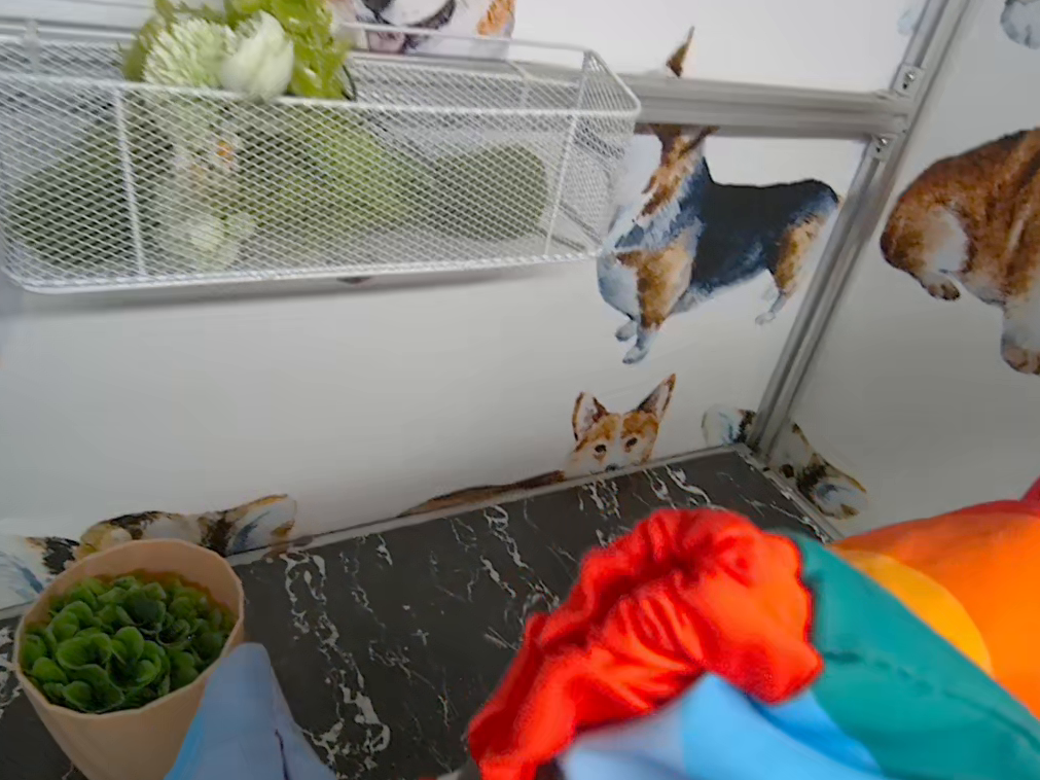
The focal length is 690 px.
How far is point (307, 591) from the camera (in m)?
0.649
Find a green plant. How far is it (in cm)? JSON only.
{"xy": [126, 639], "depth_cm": 44.0}
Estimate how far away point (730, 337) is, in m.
0.820
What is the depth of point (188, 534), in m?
0.651
